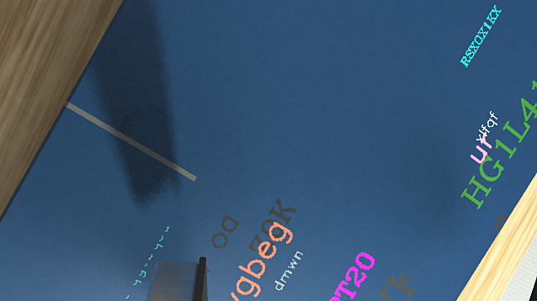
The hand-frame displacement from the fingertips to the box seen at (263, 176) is 24 mm left, 19 mm up and 28 mm forward.
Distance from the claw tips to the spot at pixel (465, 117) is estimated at 66 mm.
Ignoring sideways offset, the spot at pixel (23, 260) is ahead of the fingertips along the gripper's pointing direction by 8 mm.
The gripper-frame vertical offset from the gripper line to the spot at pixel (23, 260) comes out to 5 mm up.
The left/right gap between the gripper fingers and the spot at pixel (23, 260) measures 84 mm left.
